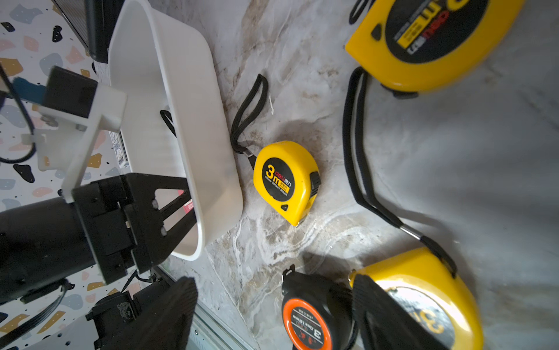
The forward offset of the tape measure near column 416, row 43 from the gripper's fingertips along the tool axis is 0.04 m.
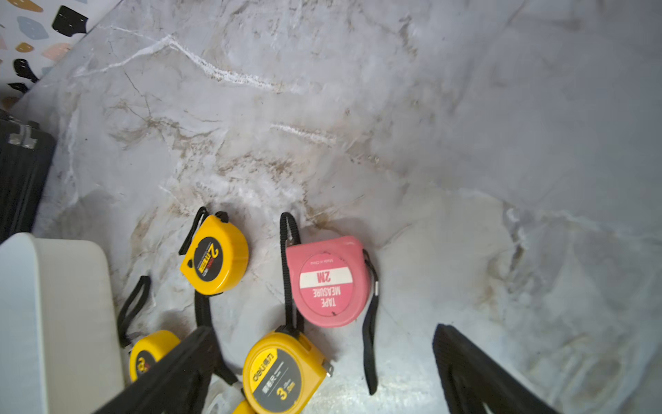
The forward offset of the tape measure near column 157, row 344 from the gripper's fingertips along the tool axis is 0.07 m.
